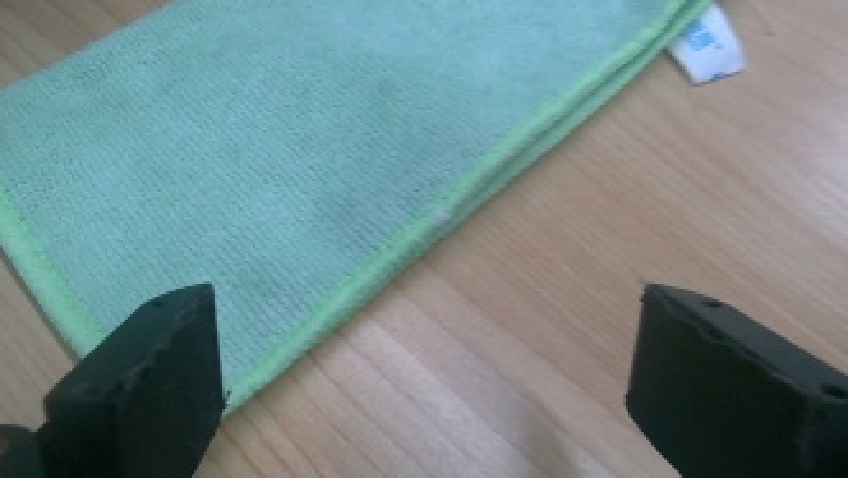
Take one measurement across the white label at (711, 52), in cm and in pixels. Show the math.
Real span ≈ 2.3 cm
Edges: (689, 24), (731, 76)
Apparent span = sqrt((731 - 689)^2 + (76 - 24)^2) = 67 px
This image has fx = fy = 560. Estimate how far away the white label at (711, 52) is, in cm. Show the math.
Depth = focal length * real span / apparent span = 560 * 2.3 / 67 = 19.2 cm
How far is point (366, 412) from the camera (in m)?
0.129
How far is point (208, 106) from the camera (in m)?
0.171
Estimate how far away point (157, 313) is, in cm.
8.3
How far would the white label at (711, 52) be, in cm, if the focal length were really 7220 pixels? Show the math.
Depth = focal length * real span / apparent span = 7220 * 2.3 / 67 = 247.9 cm
